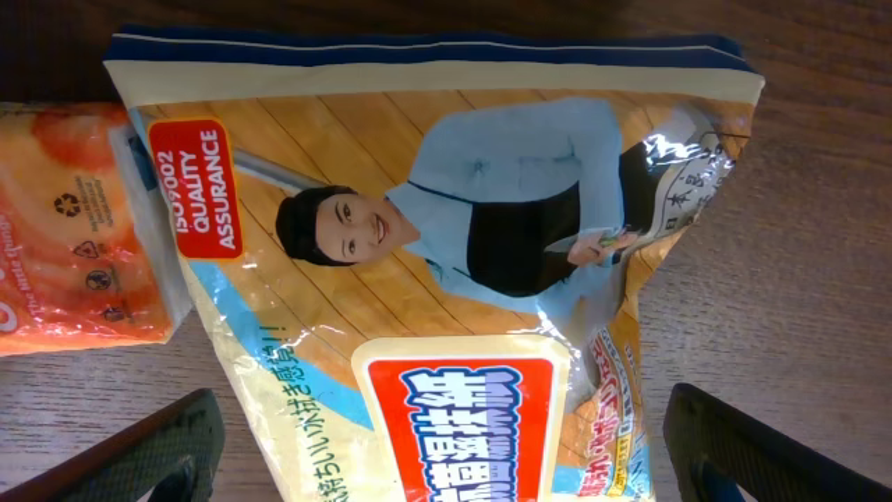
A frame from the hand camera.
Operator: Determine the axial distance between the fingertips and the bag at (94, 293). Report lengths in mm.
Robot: About 13 millimetres, forward only.
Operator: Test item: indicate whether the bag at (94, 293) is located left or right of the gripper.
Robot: Confirmed: left.
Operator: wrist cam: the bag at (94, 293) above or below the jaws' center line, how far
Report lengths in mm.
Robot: Shift 21 millimetres up to line up.
